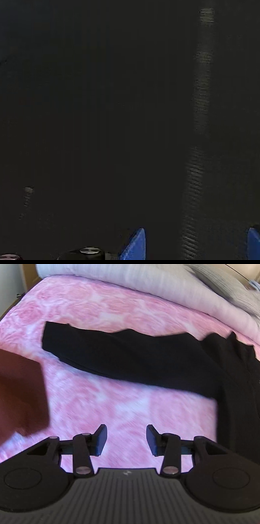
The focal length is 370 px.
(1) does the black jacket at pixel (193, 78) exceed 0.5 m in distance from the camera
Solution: no
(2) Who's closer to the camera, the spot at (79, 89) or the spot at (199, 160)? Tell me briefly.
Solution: It's the spot at (199, 160).
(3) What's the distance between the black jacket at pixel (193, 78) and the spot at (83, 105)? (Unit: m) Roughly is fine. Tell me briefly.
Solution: Around 0.11 m.
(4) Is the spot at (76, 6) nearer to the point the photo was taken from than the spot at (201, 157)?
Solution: no
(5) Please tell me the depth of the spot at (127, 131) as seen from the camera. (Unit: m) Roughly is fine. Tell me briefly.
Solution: It's about 0.34 m away.
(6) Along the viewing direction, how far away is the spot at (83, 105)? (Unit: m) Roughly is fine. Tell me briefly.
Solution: About 0.36 m.
